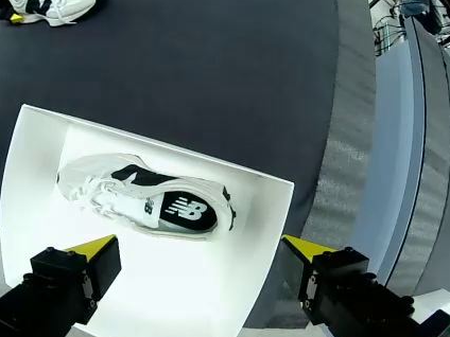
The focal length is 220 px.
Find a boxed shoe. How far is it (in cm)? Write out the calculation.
Position in the image: (144, 196)
Opposite edges: (137, 225), (155, 170)
Apparent size = √((155 - 137)² + (225 - 170)²) = 58 px
Real size ≈ 8.1 cm
Distance = focal length × real size / apparent size = 220 × 8.1 / 58 = 30.7 cm
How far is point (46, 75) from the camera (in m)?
0.383
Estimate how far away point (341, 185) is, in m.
0.381
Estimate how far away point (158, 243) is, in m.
0.369
